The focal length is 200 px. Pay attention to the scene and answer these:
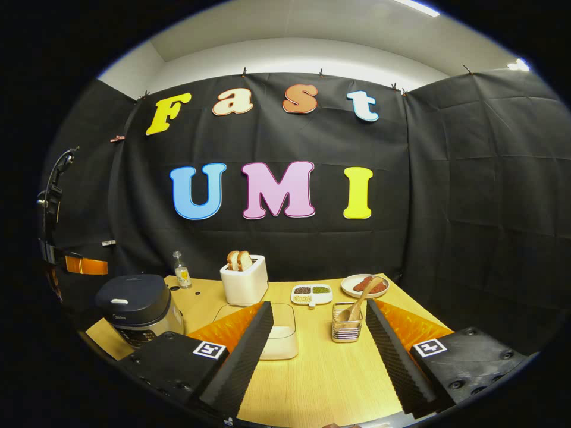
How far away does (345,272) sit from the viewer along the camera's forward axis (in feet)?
3.196

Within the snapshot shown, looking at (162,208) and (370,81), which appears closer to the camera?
(162,208)

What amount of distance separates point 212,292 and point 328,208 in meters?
0.731

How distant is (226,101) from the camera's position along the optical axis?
91.0 centimetres

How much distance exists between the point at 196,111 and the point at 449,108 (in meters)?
1.616

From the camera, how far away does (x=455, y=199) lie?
731 mm

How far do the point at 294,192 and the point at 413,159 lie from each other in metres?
0.844

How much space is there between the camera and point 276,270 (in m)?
0.943

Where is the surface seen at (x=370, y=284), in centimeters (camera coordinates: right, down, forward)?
(21.9, 21.5, 43.7)

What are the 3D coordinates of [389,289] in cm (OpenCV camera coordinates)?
(41.5, 35.6, 64.1)

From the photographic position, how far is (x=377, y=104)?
3.309ft

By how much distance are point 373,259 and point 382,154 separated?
0.726m

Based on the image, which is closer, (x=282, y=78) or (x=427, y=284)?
(x=427, y=284)

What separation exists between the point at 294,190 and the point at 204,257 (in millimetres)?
620

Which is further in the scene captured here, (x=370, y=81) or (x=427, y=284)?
(x=370, y=81)

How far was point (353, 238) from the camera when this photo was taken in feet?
3.211

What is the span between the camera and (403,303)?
511mm

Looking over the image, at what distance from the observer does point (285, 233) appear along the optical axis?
0.944 metres

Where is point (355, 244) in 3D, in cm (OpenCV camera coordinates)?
(38.0, 19.2, 98.1)

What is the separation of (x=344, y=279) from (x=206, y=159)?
95.5cm

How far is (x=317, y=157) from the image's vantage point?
96.0 centimetres
